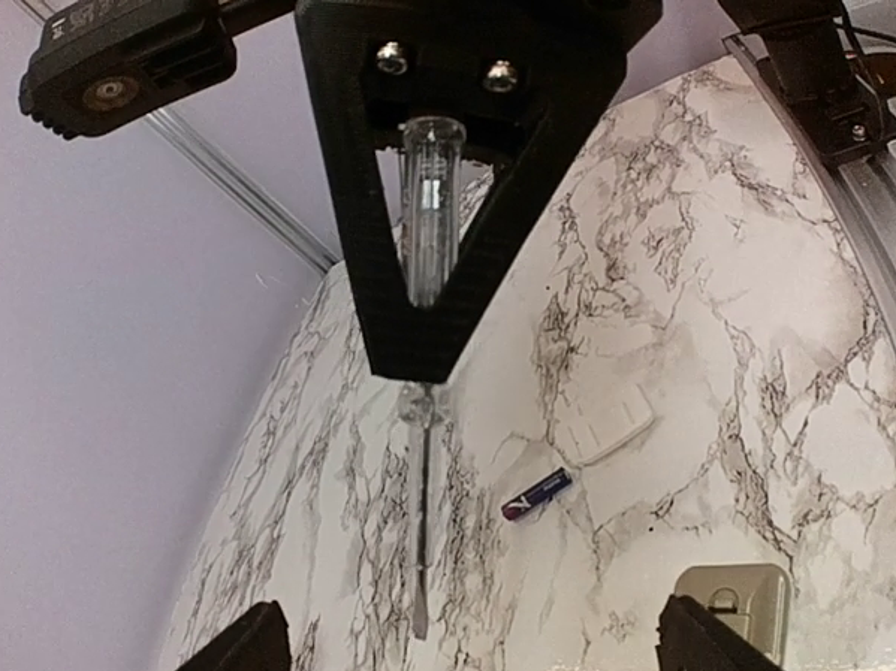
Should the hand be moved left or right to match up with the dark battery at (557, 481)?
It's right for the dark battery at (557, 481).
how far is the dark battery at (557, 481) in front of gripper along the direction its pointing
The dark battery at (557, 481) is 6.2 in ahead.
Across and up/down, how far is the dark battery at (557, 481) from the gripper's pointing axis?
It's 1.8 in to the right and 3.1 in down.
